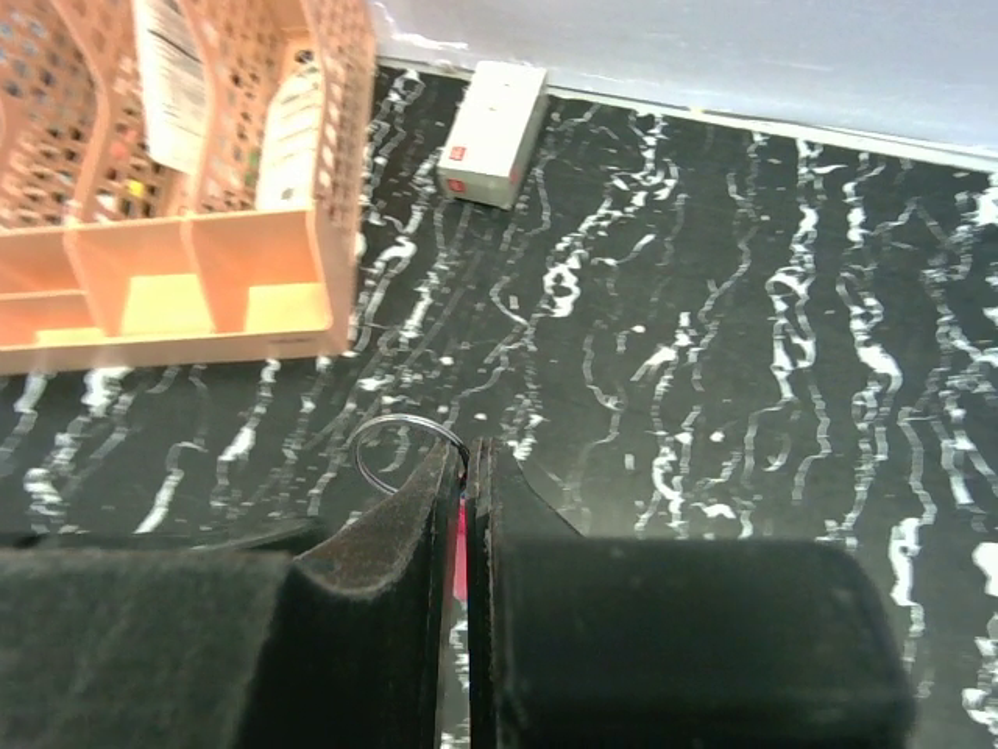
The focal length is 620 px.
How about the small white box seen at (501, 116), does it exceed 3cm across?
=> Yes.
